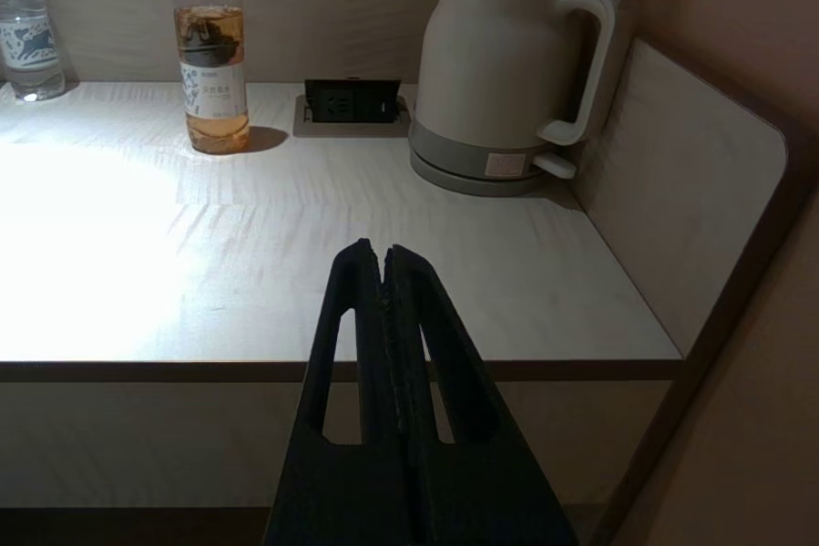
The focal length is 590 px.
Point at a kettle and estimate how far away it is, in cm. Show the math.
Pixel: (505, 35)
Opposite edges: (421, 54), (611, 100)
Size in the image = sqrt((611 - 421)^2 + (100 - 54)^2) = 195 px
True size: about 17.1 cm
Distance = focal length * true size / size in the image = 590 * 17.1 / 195 = 51.7 cm
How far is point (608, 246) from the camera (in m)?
0.493
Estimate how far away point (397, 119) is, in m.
0.694
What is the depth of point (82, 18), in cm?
73.5
